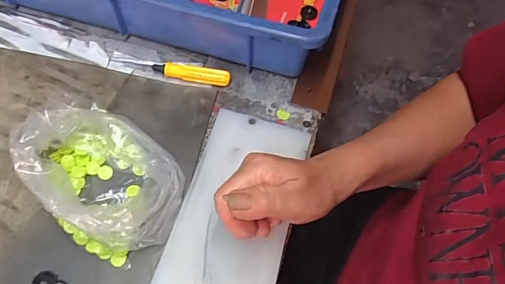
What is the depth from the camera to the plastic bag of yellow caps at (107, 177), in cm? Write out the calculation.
Edge pixels: (41, 109), (164, 243)
Real size across the view: about 15.6 cm
Size in the image = sqrt((164 - 41)^2 + (243 - 109)^2) = 182 px
Focal length: about 400 px
Distance = focal length * real size / size in the image = 400 * 15.6 / 182 = 34.3 cm
